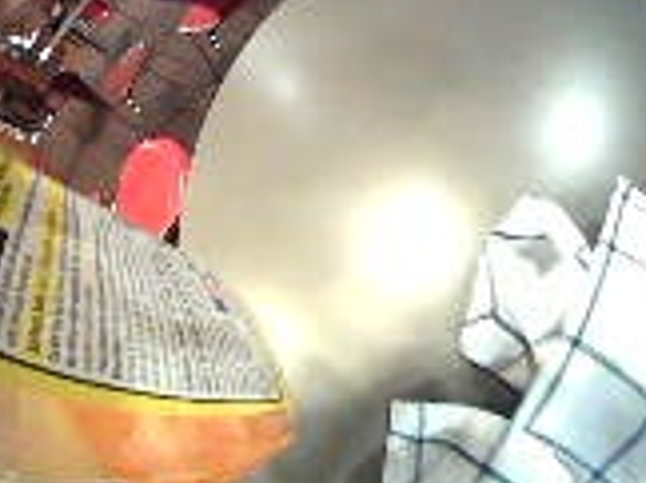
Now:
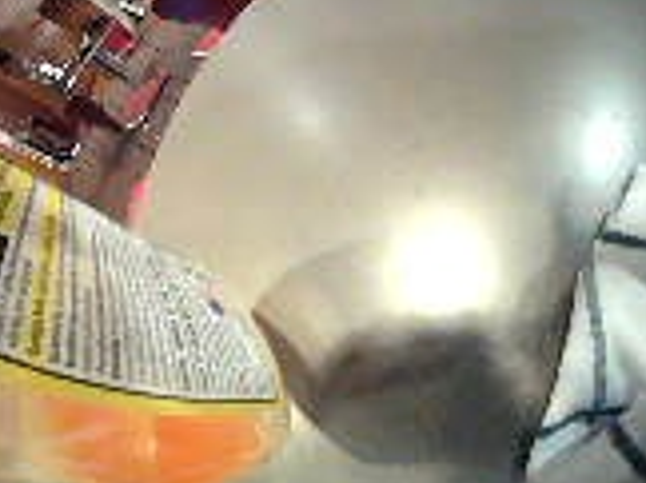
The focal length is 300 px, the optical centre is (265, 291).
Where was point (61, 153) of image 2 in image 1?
[31, 125]
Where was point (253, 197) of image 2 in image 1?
[295, 195]
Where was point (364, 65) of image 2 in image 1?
[371, 107]
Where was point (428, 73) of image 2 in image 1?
[414, 122]
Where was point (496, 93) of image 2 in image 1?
[454, 142]
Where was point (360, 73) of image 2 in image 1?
[368, 114]
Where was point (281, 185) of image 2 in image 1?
[315, 189]
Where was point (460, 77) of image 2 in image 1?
[434, 128]
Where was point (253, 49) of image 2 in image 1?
[277, 68]
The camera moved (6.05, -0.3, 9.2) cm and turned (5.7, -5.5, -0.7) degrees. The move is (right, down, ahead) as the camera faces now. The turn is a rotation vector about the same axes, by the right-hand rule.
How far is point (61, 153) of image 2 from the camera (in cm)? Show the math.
In image 1: (31, 125)
Lens distortion: too large to triangulate
Estimated depth ≈ 358.9 cm
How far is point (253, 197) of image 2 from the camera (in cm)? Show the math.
In image 1: (295, 195)
Lens distortion: small
Without the rotation = (295, 195) rotated by (-5.7, 5.5, 0.7) degrees = (324, 226)
Shift in x = 324 − 253 = 71 px
Pixels from centre = 324 − 265 = 59 px
Depth = (focal length × move right − pixels from centre × move ahead) / shift = (300 × 6.05 − 59 × 9.2) / 71 = (1815 − 542.8) / 71 = 1272.2 / 71 = 17.9 cm
